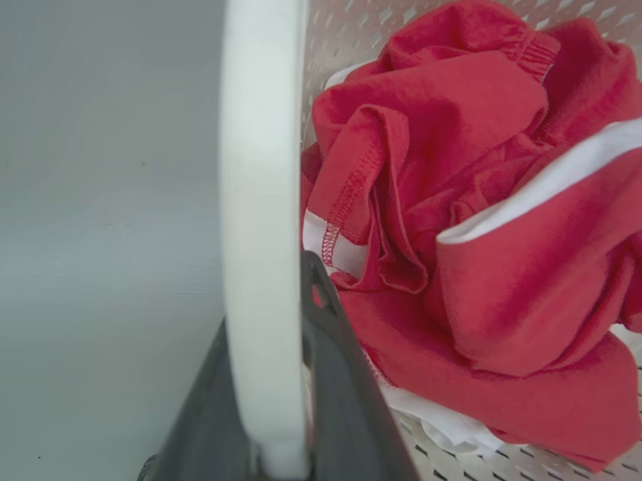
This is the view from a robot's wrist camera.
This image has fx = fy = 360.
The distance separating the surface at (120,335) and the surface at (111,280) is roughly 46 mm.
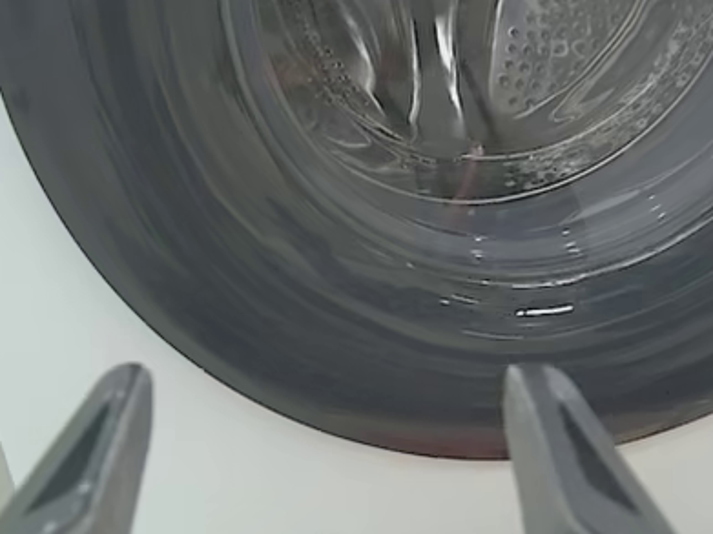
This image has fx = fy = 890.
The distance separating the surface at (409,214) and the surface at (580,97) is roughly 110 mm.
